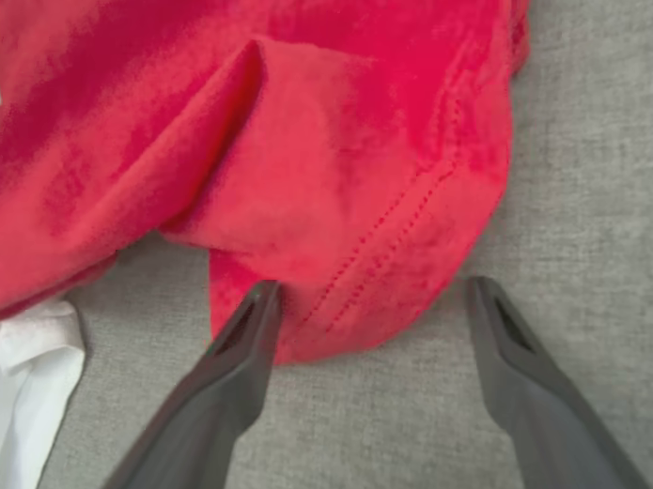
Q: Tell me how far into the scene pixel (132, 403) sits, measured from the camera. Report lengths in m. Tell me briefly.
A: Around 0.170 m.
Q: Tell me the distance between the camera and pixel (31, 362). Report lengths in m. Tell me briefly.
A: It's roughly 0.196 m from the lens.
Q: Could you estimate how far pixel (87, 334) is from the camera (m)? Tell me briefly.
A: Estimated at 0.200 m.
